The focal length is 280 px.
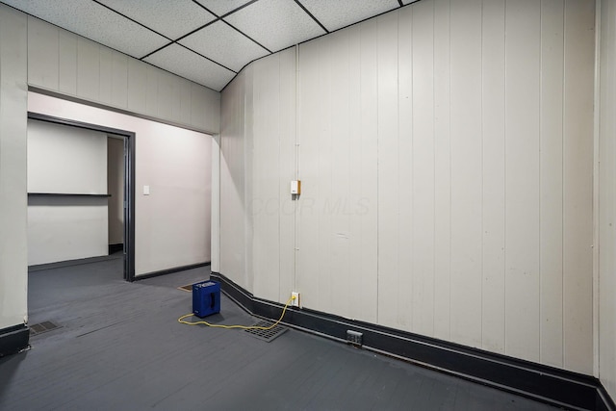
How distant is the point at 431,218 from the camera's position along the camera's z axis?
189 centimetres

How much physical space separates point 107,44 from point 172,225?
2671 millimetres

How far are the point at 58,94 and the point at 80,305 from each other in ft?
6.89

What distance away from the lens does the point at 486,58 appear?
1.72m

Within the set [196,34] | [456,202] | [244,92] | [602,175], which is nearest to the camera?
[602,175]

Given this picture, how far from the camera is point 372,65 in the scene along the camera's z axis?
2115 millimetres

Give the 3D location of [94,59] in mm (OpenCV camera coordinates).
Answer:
(-1891, -1298, 2482)

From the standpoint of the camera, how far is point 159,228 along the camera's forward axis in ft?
14.1

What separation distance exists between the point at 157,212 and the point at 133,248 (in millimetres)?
634

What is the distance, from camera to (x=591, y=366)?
1476 millimetres

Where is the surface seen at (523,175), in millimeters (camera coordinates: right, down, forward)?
(1248, -173, 1624)

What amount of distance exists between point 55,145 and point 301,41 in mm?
4847

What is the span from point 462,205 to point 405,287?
684 millimetres

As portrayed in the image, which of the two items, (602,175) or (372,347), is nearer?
(602,175)

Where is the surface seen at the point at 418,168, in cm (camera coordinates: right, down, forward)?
(76, -25, 194)

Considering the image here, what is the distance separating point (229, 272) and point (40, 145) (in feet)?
13.3

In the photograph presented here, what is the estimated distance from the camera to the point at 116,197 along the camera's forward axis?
6.03 metres

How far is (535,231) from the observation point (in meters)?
1.60

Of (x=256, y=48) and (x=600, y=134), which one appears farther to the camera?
(x=256, y=48)

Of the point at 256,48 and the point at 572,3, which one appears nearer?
the point at 572,3

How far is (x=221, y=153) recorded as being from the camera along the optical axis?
3.66 m

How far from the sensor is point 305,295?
2.46 metres

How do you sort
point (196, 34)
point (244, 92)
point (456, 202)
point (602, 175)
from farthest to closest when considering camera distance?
point (244, 92) → point (196, 34) → point (456, 202) → point (602, 175)
